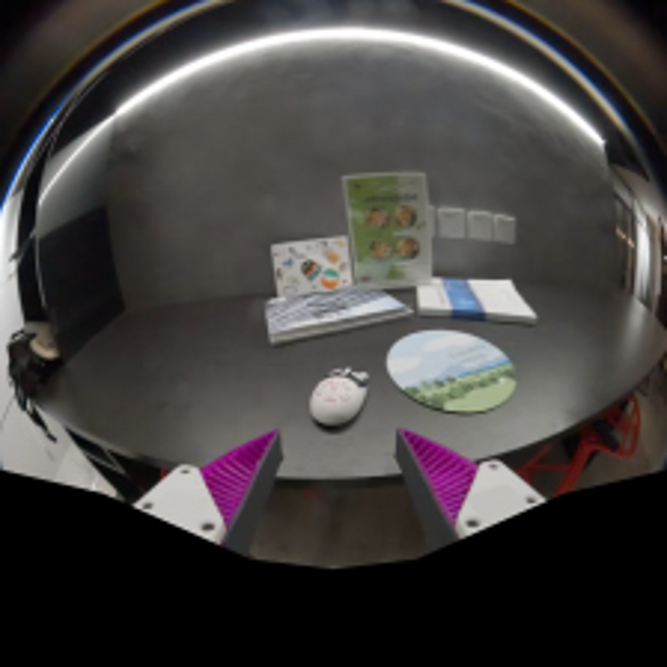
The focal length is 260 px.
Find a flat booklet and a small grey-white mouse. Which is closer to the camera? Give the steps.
Flat booklet: at (334, 314), depth ≈ 56.8 cm
Small grey-white mouse: at (337, 397), depth ≈ 30.2 cm
Compare the depths: 30.2 < 56.8
Closer: small grey-white mouse
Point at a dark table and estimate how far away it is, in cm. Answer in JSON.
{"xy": [180, 373], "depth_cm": 42.3}
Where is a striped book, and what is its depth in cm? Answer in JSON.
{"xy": [477, 299], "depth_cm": 57.2}
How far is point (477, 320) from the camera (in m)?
0.522
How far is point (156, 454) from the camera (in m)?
0.253
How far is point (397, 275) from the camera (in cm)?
68.7
